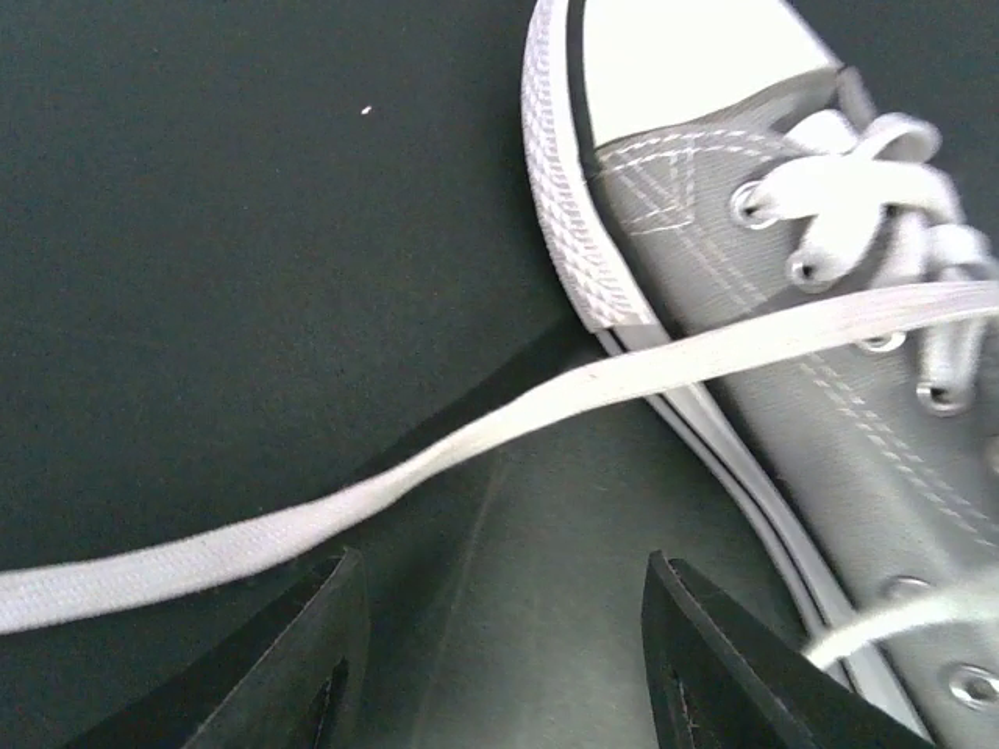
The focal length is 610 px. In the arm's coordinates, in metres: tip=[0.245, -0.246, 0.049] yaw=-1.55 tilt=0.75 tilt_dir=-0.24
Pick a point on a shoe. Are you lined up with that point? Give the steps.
Shoe: pixel (723, 180)
Where the gripper would land if lowered straight down: (462, 577)
Error right in the image ≈ 0.042 m
Error up in the image ≈ 0.075 m
Image right, in the arm's axes = (cos(yaw), sin(yaw)) = (cos(-1.55), sin(-1.55)) = (0.021, -1.000)
Image up, in the arm's axes = (-sin(yaw), cos(yaw)) = (1.000, 0.021)
Move = error right · image right + error up · image up = 0.042 · (0.021, -1.000) + 0.075 · (1.000, 0.021) = (0.076, -0.040) m
Target = tip + move = (0.245, -0.246) + (0.076, -0.040) = (0.321, -0.286) m
Length of the move = √(0.076² + (-0.040)²) = 0.086 m
Lined up (within 0.02 m)? 0.086 ≥ 0.02, so no
